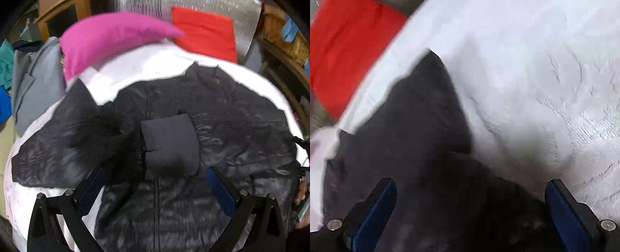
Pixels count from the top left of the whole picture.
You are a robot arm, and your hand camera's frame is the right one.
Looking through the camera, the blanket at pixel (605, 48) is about 13cm away.
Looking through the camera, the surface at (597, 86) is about 12cm away.
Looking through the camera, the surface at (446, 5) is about 35cm away.
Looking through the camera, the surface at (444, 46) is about 27cm away.
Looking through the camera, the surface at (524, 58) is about 17cm away.
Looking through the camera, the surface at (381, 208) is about 9cm away.
